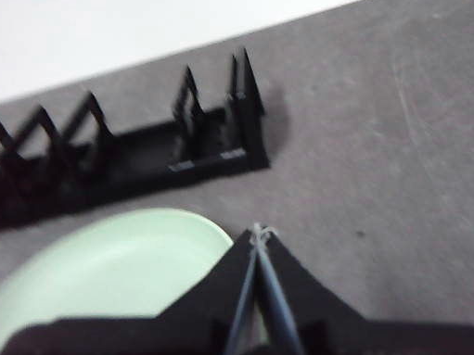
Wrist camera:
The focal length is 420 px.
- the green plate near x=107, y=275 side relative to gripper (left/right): Left.
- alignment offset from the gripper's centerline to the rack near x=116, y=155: 16.5 centimeters to the left, 9.7 centimeters down.
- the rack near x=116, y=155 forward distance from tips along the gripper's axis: 34.2 centimeters.
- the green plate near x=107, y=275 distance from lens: 33.1 centimeters.
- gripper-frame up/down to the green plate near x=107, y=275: 13.4 centimeters down.
